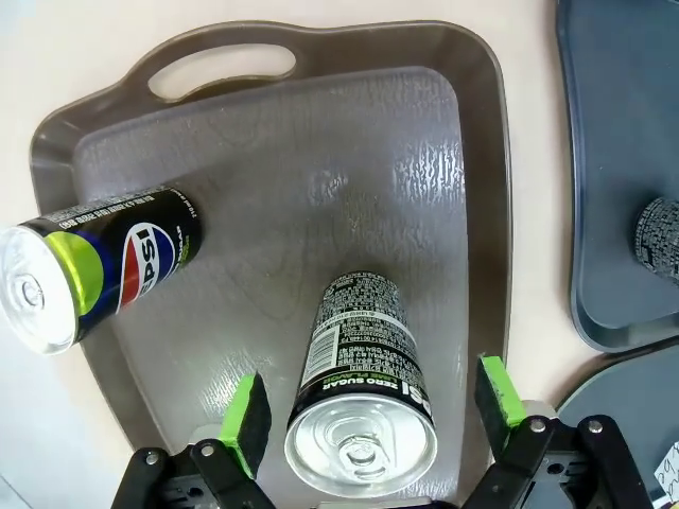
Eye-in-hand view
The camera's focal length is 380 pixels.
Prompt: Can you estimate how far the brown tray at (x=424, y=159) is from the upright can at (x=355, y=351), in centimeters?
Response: They're about 11.6 cm apart.

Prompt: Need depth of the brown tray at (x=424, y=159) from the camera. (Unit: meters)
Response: About 0.201 m from the camera.

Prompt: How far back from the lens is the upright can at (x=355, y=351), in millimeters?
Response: I'd say 135 mm.

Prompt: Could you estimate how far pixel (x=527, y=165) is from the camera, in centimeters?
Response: Pixel (x=527, y=165) sits about 20.0 cm away.

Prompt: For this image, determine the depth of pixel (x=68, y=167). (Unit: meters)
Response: 0.212 m.

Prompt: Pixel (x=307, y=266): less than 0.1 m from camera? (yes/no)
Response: No.

